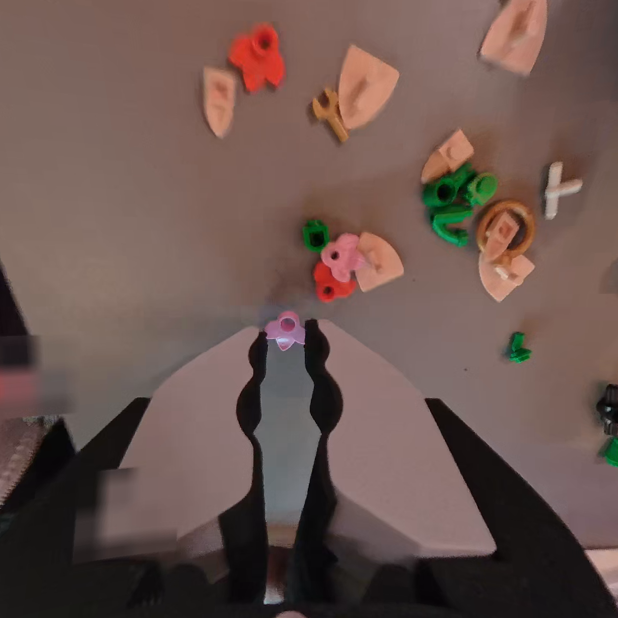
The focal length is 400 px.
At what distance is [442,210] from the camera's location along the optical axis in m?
0.136

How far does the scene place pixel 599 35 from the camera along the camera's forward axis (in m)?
0.127

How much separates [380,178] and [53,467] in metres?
0.305

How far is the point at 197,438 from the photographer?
79 mm

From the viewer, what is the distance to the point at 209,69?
0.122 metres

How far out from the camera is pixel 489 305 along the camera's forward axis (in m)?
0.150

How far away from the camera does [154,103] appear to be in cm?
12.6

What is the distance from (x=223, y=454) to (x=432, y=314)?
0.100m

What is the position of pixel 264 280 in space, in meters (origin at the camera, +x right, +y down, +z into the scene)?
(-0.016, -0.008, 0.144)

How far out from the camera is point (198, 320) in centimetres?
14.7

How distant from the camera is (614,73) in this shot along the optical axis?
13.0cm

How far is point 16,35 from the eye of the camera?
0.393 feet

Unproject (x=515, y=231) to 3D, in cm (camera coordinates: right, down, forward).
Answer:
(6.7, -2.3, 13.8)

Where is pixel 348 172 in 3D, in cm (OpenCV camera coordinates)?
(1.2, -4.1, 13.4)
